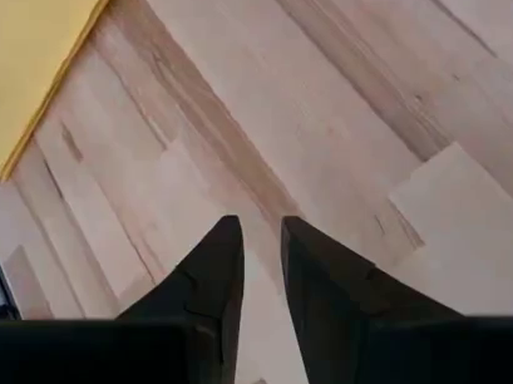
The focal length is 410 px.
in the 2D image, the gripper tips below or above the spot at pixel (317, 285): Above.
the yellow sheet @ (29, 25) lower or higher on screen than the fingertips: Higher.
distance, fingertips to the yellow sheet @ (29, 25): 14 in.
